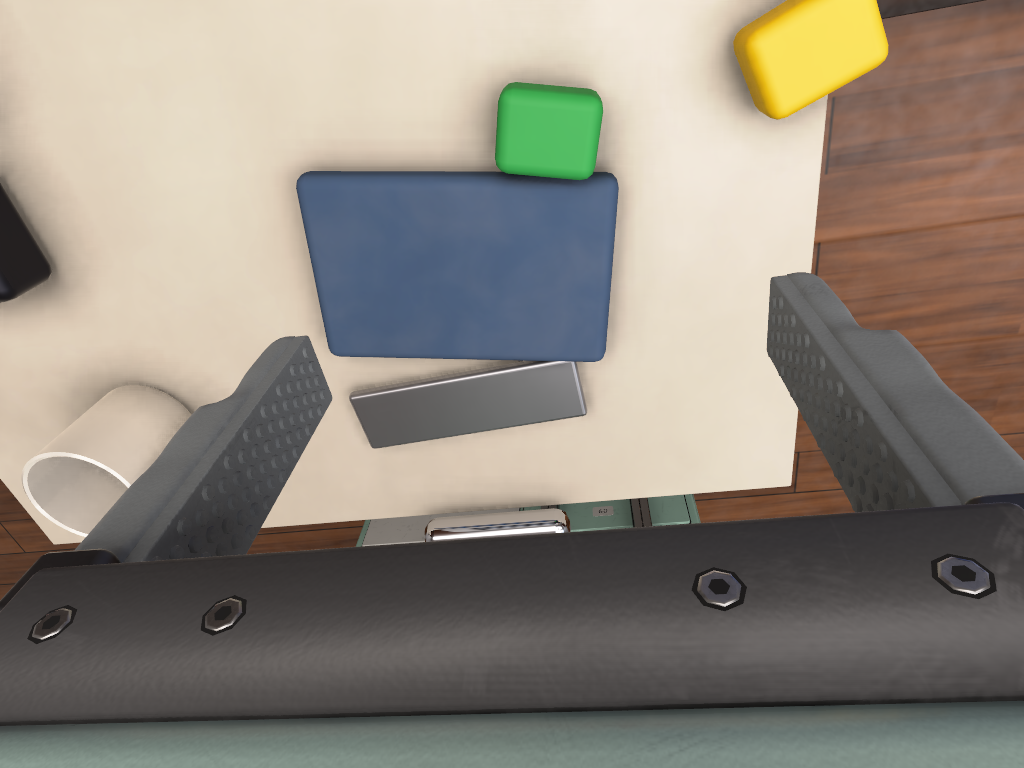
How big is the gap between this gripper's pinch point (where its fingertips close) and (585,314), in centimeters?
26.6

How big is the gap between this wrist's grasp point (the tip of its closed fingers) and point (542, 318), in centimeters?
26.6

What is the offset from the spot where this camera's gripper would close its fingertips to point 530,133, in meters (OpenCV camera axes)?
(0.005, -0.128, 0.186)

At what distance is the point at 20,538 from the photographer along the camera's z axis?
1.814 meters

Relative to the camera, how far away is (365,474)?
20.99 inches

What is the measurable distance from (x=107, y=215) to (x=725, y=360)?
44.3 cm

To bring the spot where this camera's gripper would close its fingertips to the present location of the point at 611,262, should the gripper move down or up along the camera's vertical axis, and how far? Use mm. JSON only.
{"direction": "up", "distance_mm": 68}

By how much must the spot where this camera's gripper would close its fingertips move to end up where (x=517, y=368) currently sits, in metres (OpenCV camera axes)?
(-0.001, -0.001, 0.301)

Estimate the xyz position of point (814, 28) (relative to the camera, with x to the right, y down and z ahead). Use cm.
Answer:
(14.8, -17.4, 30.2)

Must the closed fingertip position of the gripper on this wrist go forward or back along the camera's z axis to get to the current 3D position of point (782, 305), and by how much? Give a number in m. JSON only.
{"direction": "back", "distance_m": 0.021}

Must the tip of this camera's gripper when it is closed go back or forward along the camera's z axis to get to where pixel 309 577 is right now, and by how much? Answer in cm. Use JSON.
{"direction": "back", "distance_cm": 8.5}

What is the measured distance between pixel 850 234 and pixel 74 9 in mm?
1214

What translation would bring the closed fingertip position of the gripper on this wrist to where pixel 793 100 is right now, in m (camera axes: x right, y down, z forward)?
(0.141, -0.137, 0.167)

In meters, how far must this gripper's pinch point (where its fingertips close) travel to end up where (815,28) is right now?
0.264

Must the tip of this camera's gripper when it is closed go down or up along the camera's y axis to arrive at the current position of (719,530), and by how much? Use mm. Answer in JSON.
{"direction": "down", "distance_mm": 25}

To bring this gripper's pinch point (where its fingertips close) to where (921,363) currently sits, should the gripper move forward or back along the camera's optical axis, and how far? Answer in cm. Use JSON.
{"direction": "back", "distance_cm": 5.1}

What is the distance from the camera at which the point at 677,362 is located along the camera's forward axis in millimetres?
453

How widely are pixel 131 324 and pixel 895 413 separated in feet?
1.675

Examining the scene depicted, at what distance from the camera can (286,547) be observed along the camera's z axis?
5.773 ft

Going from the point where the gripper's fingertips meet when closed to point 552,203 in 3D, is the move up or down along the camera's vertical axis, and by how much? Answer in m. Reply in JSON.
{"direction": "up", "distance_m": 0.099}
